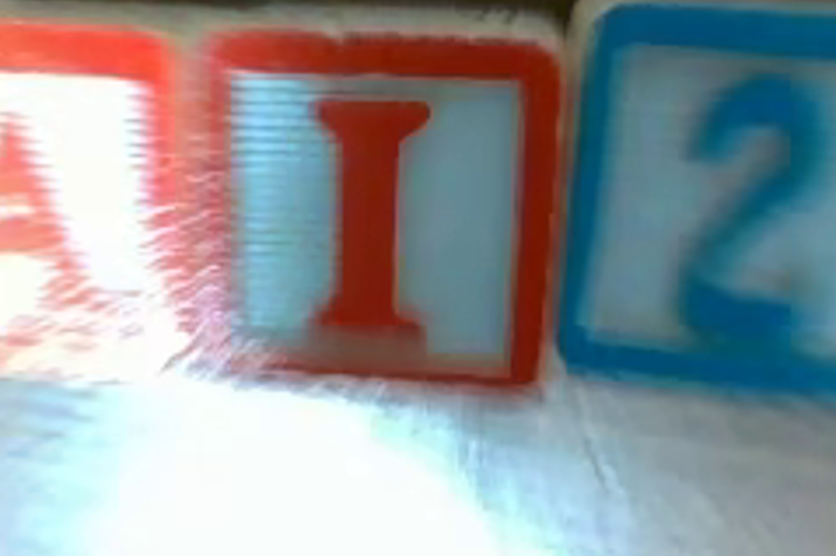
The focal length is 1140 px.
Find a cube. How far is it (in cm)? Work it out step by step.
Position in the image: (788, 124)
Edge pixels: (772, 390), (804, 3)
Apparent size = sqrt((804 - 772)**2 + (390 - 3)**2) = 388 px
Physical size ~ 2.8 cm
Depth = focal length * physical size / apparent size = 1140 * 2.8 / 388 = 8.2 cm
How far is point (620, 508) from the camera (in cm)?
12.1
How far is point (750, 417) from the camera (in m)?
0.116
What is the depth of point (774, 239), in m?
0.081
